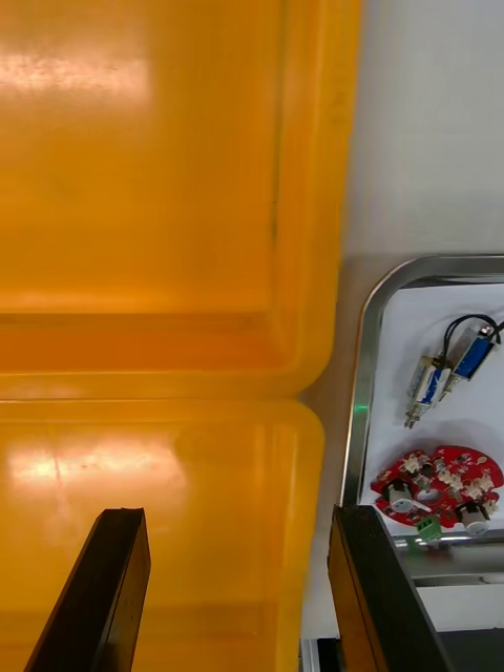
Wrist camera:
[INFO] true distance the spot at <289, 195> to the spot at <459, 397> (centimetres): 18.6
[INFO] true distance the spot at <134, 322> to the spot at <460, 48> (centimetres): 22.6
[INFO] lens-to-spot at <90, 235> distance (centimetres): 23.1
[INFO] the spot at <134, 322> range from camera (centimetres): 24.2
